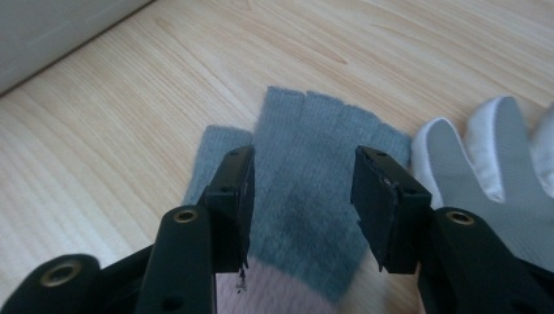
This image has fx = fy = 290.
**Question:** Could you estimate how far pixel <271, 115> is from the camera in mm? A rough figure will do.
**Answer:** approx. 172 mm

**Question:** Could you estimate how far pixel <429, 255> is from the camera in mm? A rough figure will do.
**Answer:** approx. 68 mm

**Question:** Could you estimate how far the grey-and-pink knit glove at <307, 196> is from the camera in mm? A rough figure will do.
**Answer:** approx. 144 mm

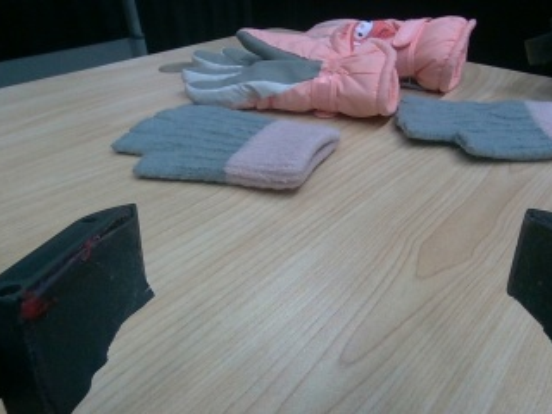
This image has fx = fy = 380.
**Question:** Could you estimate how far pixel <95, 28> is from the camera in mm? A rough figure will do.
**Answer:** approx. 1524 mm

**Question:** Could you estimate how far pixel <88, 266> is from the camera in mm? A rough figure will do.
**Answer:** approx. 69 mm

**Question:** Could you estimate how far the thicker pink ribbed cuff at <285, 156> is from the camera in mm? A rough figure will do.
**Answer:** approx. 243 mm

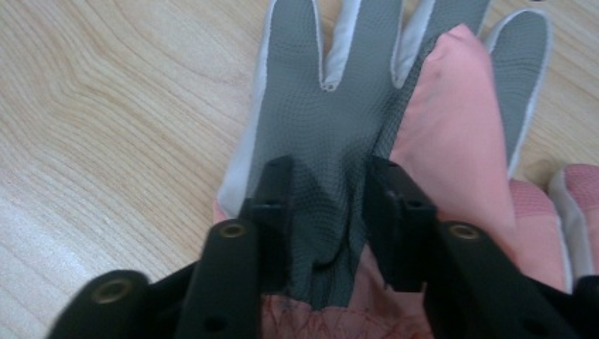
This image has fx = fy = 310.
**Question:** Could you estimate how far the grey glove at <339, 106> is from the camera in mm? A rough figure will do.
**Answer:** approx. 98 mm

**Question:** Could you estimate how far the pink glove at <458, 141> is from the camera in mm? A rough figure will do.
**Answer:** approx. 92 mm

**Question:** Could you estimate how far pixel <297, 199> is from the camera in mm? A rough figure will do.
**Answer:** approx. 88 mm

